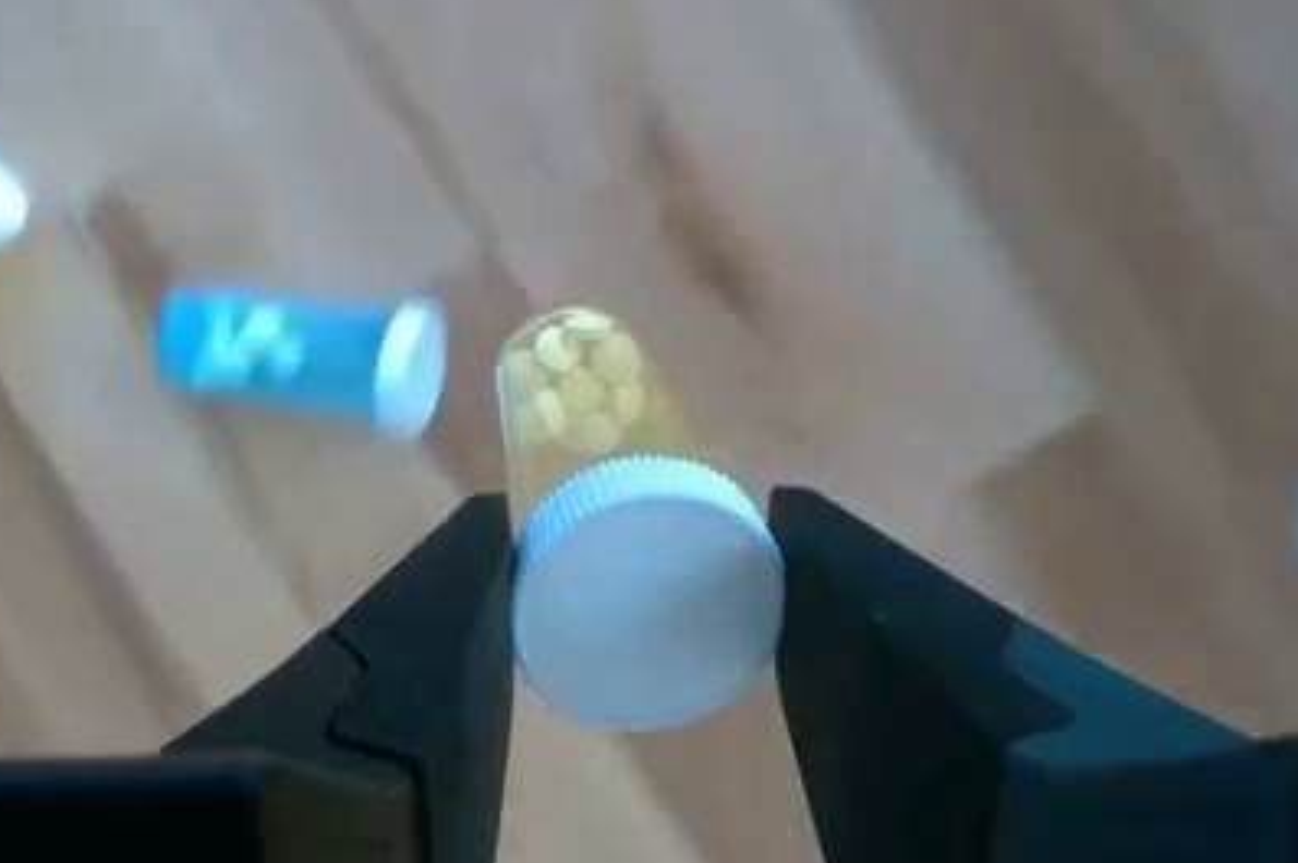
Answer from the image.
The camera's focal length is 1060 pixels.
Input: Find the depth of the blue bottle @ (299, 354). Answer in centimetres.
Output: ~24.0 centimetres
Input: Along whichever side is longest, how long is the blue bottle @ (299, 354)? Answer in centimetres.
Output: ~7.0 centimetres
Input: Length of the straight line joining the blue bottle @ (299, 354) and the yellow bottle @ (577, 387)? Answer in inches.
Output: ~4.1 inches
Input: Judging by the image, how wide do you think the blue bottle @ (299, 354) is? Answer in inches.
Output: ~1.0 inches
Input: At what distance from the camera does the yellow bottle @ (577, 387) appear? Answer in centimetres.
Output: ~15.6 centimetres
